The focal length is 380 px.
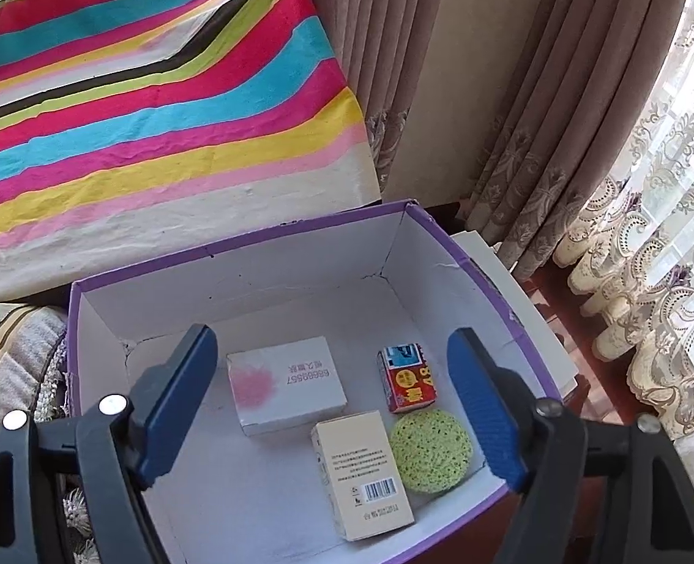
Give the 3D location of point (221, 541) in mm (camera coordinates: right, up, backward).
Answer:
(-95, -213, -238)

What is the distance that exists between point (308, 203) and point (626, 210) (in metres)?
0.86

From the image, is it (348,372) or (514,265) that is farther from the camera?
(514,265)

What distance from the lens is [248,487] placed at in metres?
0.27

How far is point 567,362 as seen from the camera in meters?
0.38

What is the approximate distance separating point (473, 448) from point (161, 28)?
739 mm

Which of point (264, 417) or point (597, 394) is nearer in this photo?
point (264, 417)

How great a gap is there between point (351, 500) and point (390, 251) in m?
0.24

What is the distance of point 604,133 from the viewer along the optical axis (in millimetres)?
617

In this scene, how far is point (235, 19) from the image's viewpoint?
0.40 m

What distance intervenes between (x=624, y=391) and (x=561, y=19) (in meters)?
1.04

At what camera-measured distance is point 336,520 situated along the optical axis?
0.803 ft

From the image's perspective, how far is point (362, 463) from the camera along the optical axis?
25.4cm

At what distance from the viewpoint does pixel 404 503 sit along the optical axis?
9.50 inches

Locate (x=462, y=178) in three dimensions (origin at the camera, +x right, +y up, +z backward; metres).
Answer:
(0.350, 0.302, -1.063)

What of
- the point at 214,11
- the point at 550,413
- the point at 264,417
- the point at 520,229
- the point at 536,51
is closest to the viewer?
the point at 550,413

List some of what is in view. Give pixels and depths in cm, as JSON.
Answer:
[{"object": "barcode", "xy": [380, 490], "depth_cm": 24.4}, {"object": "pink blot", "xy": [253, 386], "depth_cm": 28.9}, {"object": "purple cardboard box", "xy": [236, 253], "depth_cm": 28.4}, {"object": "small red packet", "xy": [405, 377], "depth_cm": 32.3}, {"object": "round green sponge", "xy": [429, 450], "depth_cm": 30.2}]

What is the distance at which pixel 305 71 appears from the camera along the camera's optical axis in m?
0.36
